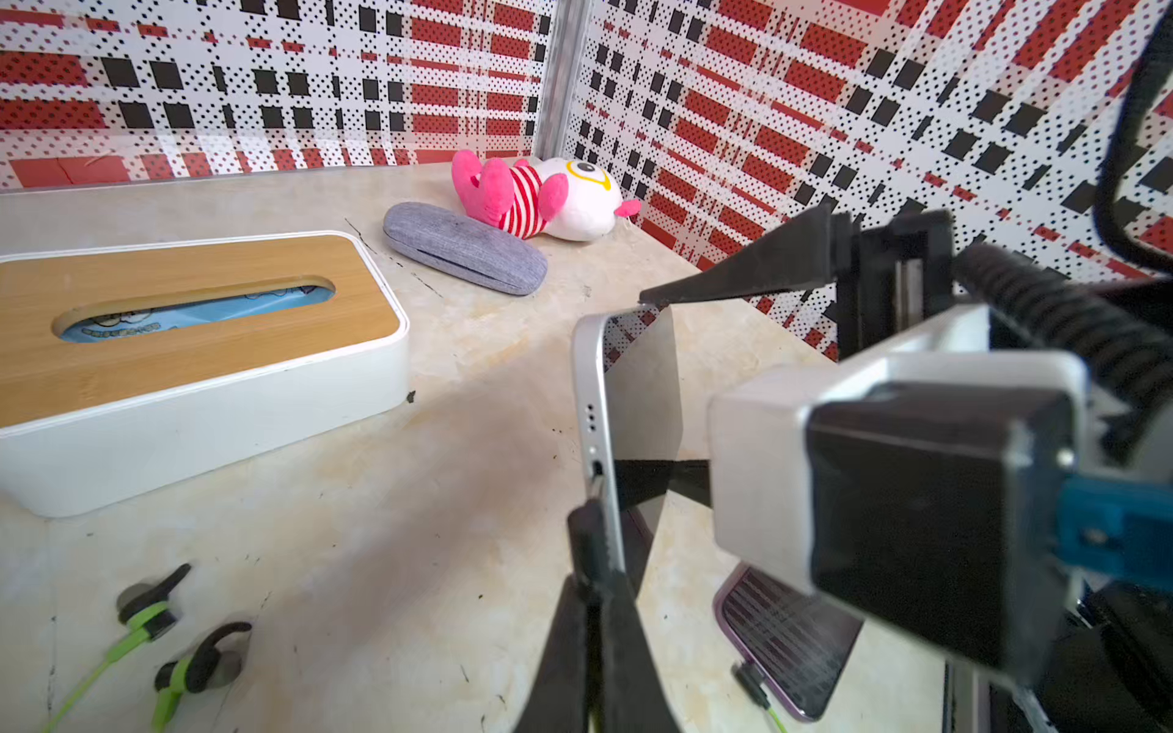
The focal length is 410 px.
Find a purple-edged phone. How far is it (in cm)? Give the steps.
Location: (788, 630)
Opposite edges: (717, 616), (841, 673)
Size in the image = √((841 − 717)² + (673 − 616)²) = 136 px
True size ≈ 8.0 cm
Depth = focal length × true size ÷ size in the image = 410 × 8.0 ÷ 136 = 24.1 cm
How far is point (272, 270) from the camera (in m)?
0.258
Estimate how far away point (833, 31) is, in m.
0.454
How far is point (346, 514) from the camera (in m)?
0.232
